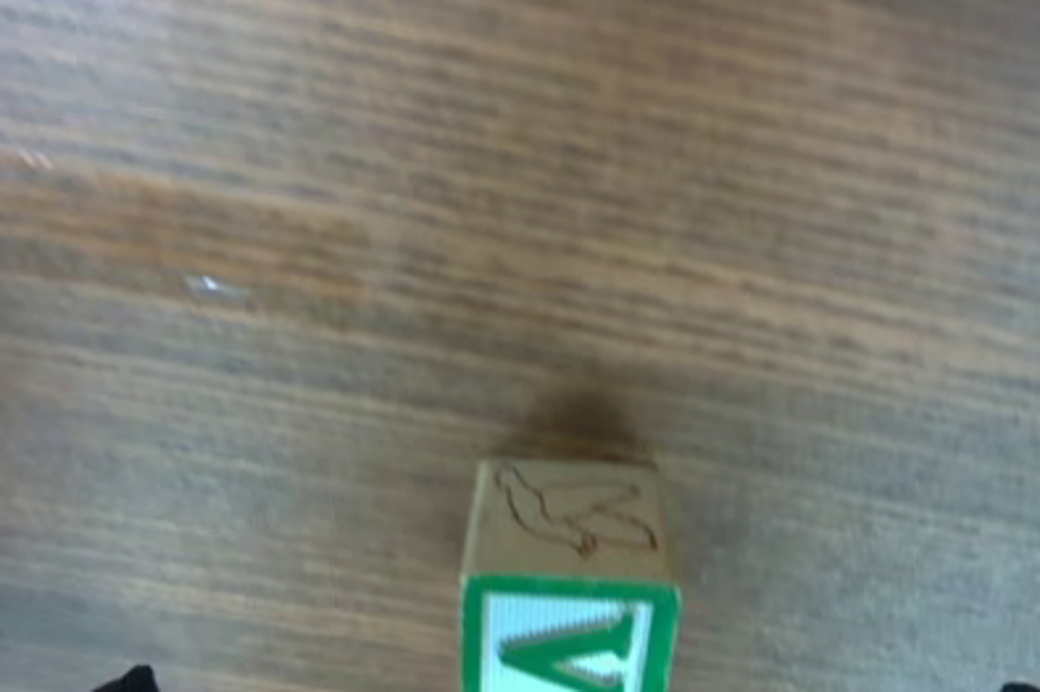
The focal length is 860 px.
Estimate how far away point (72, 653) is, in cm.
15.9
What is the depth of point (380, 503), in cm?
14.3
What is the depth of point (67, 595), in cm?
15.3
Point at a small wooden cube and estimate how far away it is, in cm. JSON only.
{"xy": [572, 595], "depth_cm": 11.4}
